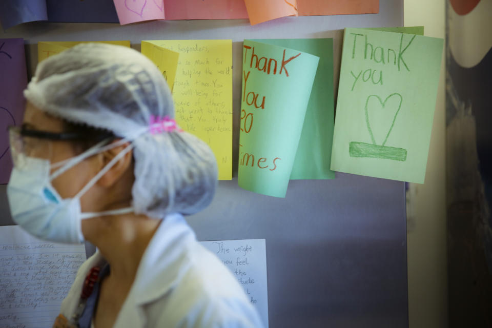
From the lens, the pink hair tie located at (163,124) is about 90.3 centimetres away.
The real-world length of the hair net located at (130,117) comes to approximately 31.5 centimetres.
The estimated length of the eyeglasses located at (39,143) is 15.6 centimetres.
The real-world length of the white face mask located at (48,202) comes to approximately 20.9 centimetres.
